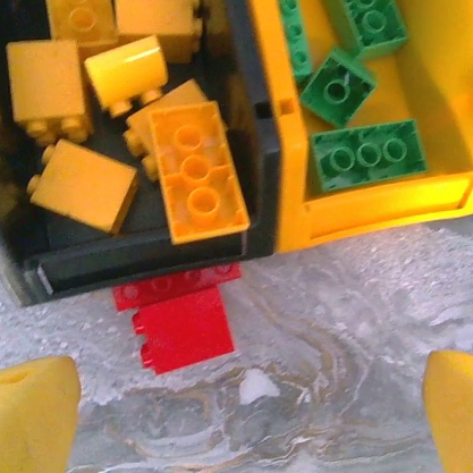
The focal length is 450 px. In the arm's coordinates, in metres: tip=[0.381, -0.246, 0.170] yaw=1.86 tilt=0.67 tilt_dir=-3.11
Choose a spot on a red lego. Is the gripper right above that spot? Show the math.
Red lego: pixel (185, 329)
Where the gripper would land: (199, 337)
Offset right in the image ≈ -0.007 m
Offset up in the image ≈ 0.004 m
Image right, in the arm's axes = (cos(yaw), sin(yaw)) = (cos(1.86), sin(1.86)) = (-0.285, 0.958)
Image up, in the arm's axes = (-sin(yaw), cos(yaw)) = (-0.958, -0.285)
Move = offset right · image right + offset up · image up = -0.007 · (-0.285, 0.958) + 0.004 · (-0.958, -0.285) = (-0.002, -0.008) m
Target = tip + move = (0.381, -0.246) + (-0.002, -0.008) = (0.379, -0.254) m
Distance to move = √((-0.002)² + (-0.008)²) = 0.008 m
Lined up (within 0.02 m)? 0.008 < 0.02, so yes
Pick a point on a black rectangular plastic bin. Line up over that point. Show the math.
Black rectangular plastic bin: pixel (49, 256)
Where the gripper would land: (199, 337)
Offset right in the image ≈ -0.066 m
Offset up in the image ≈ 0.035 m
Image right, in the arm's axes = (cos(yaw), sin(yaw)) = (cos(1.86), sin(1.86)) = (-0.285, 0.958)
Image up, in the arm's axes = (-sin(yaw), cos(yaw)) = (-0.958, -0.285)
Move = offset right · image right + offset up · image up = -0.066 · (-0.285, 0.958) + 0.035 · (-0.958, -0.285) = (-0.015, -0.073) m
Target = tip + move = (0.381, -0.246) + (-0.015, -0.073) = (0.366, -0.319) m
Distance to move = √((-0.015)² + (-0.073)²) = 0.075 m
Lined up before moving (within 0.02 m)? 0.075 ≥ 0.02, so no
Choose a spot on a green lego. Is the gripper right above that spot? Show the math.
Green lego: pixel (352, 157)
Where the gripper would land: (199, 337)
Offset right in the image ≈ 0.080 m
Offset up in the image ≈ 0.093 m
Image right, in the arm's axes = (cos(yaw), sin(yaw)) = (cos(1.86), sin(1.86)) = (-0.285, 0.958)
Image up, in the arm's axes = (-sin(yaw), cos(yaw)) = (-0.958, -0.285)
Move = offset right · image right + offset up · image up = 0.080 · (-0.285, 0.958) + 0.093 · (-0.958, -0.285) = (-0.112, 0.050) m
Target = tip + move = (0.381, -0.246) + (-0.112, 0.050) = (0.269, -0.196) m
Distance to move = √((-0.112)² + 0.050²) = 0.123 m
Lined up (within 0.02 m)? 0.123 ≥ 0.02, so no
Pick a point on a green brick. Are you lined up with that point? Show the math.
Green brick: pixel (359, 1)
Where the gripper would land: (199, 337)
Offset right in the image ≈ 0.092 m
Offset up in the image ≈ 0.193 m
Image right, in the arm's axes = (cos(yaw), sin(yaw)) = (cos(1.86), sin(1.86)) = (-0.285, 0.958)
Image up, in the arm's axes = (-sin(yaw), cos(yaw)) = (-0.958, -0.285)
Move = offset right · image right + offset up · image up = 0.092 · (-0.285, 0.958) + 0.193 · (-0.958, -0.285) = (-0.211, 0.033) m
Target = tip + move = (0.381, -0.246) + (-0.211, 0.033) = (0.170, -0.213) m
Distance to move = √((-0.211)² + 0.033²) = 0.214 m
Lined up (within 0.02 m)? 0.214 ≥ 0.02, so no
